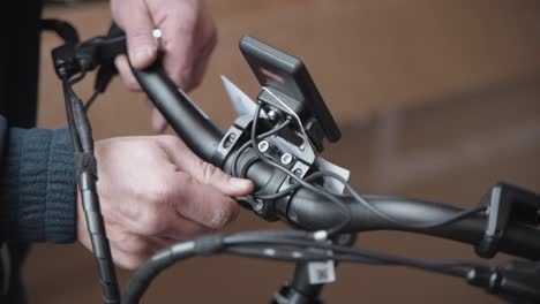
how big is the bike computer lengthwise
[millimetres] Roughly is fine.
95 mm.
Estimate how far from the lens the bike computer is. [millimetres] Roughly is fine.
I'd estimate 715 mm.
